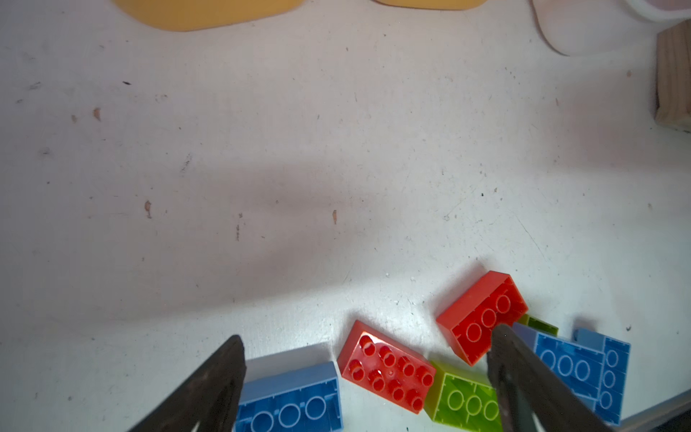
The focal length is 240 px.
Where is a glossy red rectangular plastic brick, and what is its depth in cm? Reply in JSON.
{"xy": [378, 363], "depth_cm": 16.7}
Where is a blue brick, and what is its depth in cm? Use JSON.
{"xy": [291, 401], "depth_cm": 15.1}
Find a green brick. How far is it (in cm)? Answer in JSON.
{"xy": [461, 405], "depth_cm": 17.9}
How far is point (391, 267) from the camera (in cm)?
19.1
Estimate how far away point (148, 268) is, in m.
0.15
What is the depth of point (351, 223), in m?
0.19
